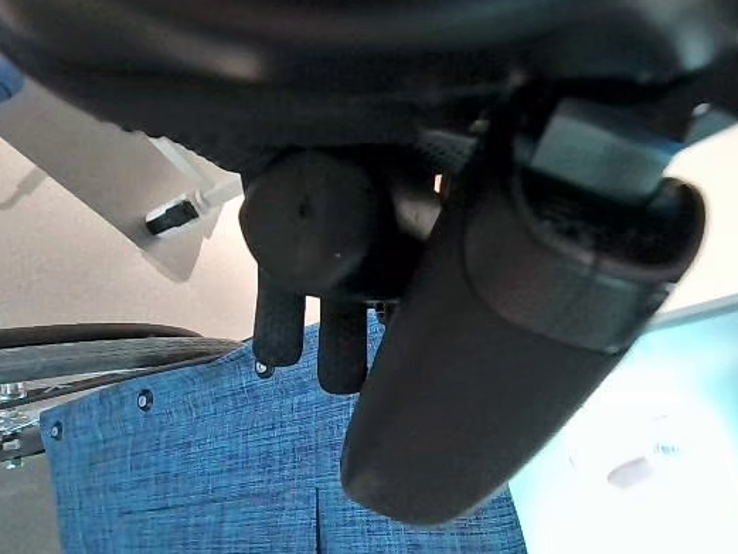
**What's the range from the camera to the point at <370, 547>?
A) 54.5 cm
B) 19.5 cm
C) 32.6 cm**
B

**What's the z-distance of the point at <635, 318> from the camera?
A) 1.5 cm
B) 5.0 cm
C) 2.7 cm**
B

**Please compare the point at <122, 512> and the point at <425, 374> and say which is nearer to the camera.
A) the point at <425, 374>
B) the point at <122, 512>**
A

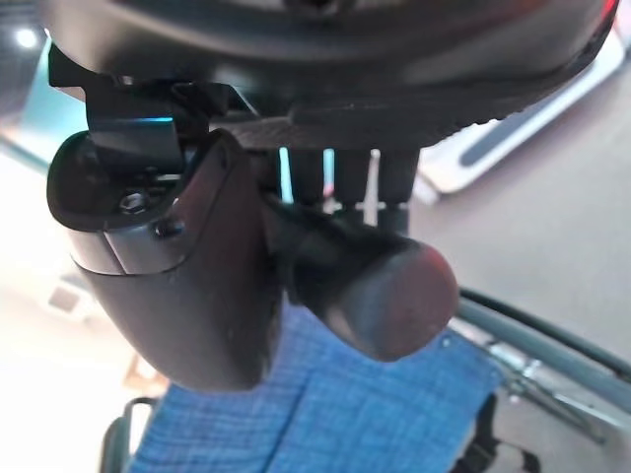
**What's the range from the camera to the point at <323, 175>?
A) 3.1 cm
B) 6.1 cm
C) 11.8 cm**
C

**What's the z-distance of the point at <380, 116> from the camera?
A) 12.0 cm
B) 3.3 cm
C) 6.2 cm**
C

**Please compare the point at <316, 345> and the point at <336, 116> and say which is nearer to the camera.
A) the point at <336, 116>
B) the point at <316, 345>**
A

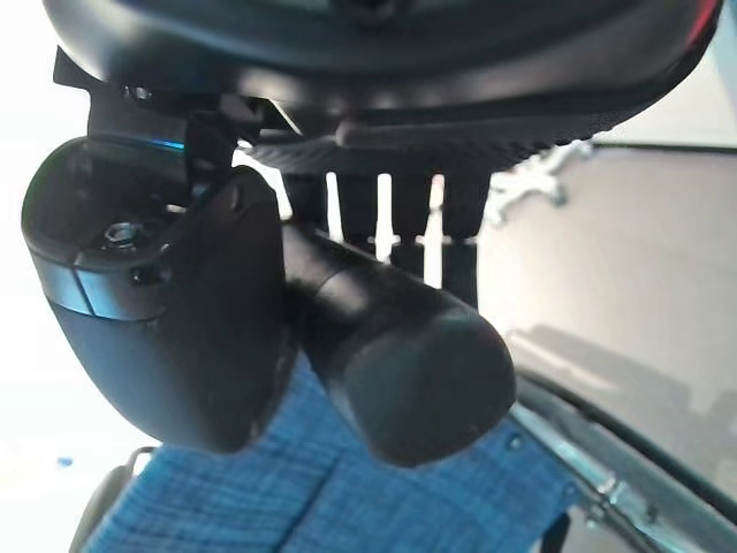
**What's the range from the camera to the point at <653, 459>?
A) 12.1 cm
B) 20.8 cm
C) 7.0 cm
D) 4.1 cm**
B

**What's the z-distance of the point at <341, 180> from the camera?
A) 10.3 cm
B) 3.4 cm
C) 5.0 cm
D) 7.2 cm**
A

